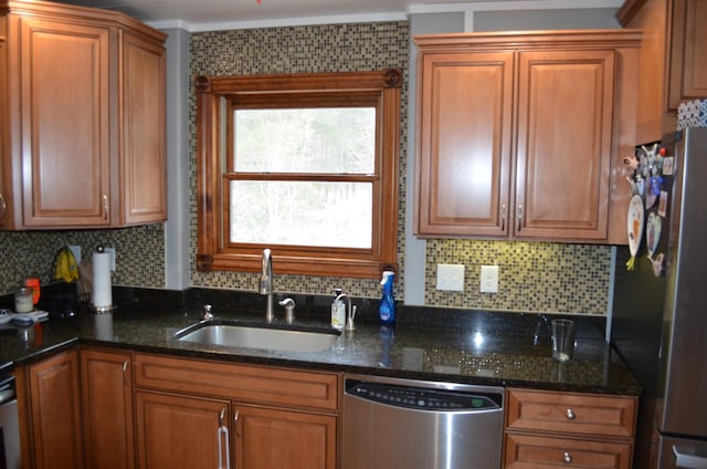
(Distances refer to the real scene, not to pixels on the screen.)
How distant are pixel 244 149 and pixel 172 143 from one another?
37cm

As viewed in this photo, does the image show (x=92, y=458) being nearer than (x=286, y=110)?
Yes

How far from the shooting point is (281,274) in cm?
278

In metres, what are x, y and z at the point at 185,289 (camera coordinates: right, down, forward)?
(-0.91, 0.30, 2.86)

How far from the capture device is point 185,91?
2.79m

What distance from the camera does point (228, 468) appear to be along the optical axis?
2191 millimetres

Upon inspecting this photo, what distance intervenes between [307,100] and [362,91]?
1.05 ft

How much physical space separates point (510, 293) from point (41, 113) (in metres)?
2.25

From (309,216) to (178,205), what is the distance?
699 mm

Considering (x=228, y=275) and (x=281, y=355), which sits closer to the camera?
(x=281, y=355)

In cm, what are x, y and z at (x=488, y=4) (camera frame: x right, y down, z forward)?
(60, -102, 234)

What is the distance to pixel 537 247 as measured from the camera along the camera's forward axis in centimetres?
244

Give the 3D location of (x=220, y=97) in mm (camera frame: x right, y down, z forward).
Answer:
(-709, -727, 2809)

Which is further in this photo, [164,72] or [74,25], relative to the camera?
[164,72]

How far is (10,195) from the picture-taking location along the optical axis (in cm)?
224

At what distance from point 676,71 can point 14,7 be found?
8.42ft

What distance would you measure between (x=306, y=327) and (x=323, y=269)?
0.33 meters

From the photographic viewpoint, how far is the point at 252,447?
7.10ft

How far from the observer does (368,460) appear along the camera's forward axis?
2.02m

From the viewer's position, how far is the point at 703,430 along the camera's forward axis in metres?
1.60

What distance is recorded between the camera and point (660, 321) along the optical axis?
167 centimetres
